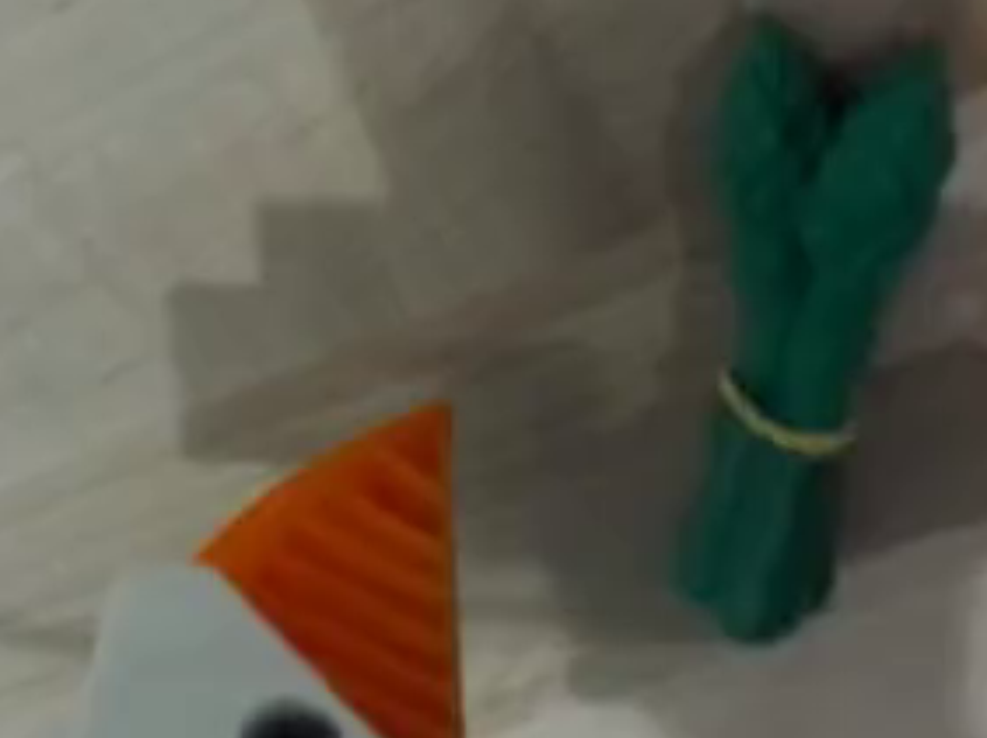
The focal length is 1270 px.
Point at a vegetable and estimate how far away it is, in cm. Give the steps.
Pixel: (799, 316)
Edges: (754, 640), (846, 67)
Size in pixels = √((846 − 754)² + (640 − 67)²) = 580 px
Physical size ≈ 8.9 cm
Depth = focal length × physical size ÷ size in pixels = 1270 × 8.9 ÷ 580 = 19.5 cm
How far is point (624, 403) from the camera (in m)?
0.213
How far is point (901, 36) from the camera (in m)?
0.186
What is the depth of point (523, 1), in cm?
18.3
